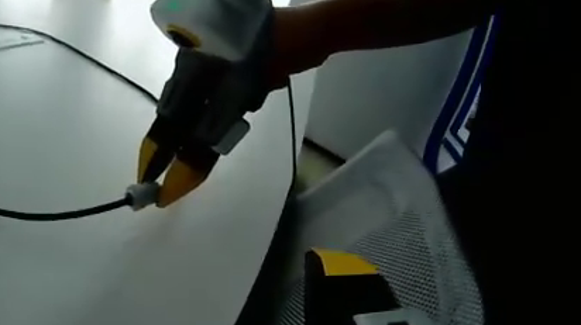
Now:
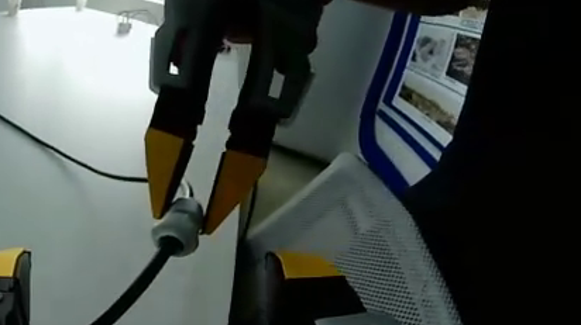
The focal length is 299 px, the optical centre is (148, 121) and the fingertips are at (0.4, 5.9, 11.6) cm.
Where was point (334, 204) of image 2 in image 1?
[373, 176]
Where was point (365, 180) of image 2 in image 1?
[403, 158]
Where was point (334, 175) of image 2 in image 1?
[375, 150]
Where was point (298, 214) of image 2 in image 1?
[342, 183]
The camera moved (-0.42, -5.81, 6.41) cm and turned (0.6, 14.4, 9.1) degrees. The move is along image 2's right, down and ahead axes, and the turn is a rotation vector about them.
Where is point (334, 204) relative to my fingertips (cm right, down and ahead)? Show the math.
In image 1: (373, 176)
Lens distortion: too large to triangulate
Depth: about 26.1 cm
Right of the camera: about 19.7 cm
Down from the camera: about 8.8 cm
Offset = (right, down, depth) - fingertips = (19.7, 8.8, 26.1) - (0.4, 5.9, 11.6) = (19.3, 2.9, 14.5) cm
Between the fingers? no
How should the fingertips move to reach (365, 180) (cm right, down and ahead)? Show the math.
In image 1: (403, 158)
Lens distortion: too large to triangulate
Depth: about 23.4 cm
Right of the camera: about 21.6 cm
Down from the camera: about 5.9 cm
Offset = (right, down, depth) - fingertips = (21.6, 5.9, 23.4) - (0.4, 5.9, 11.6) = (21.2, 0.0, 11.8) cm
Between the fingers? no
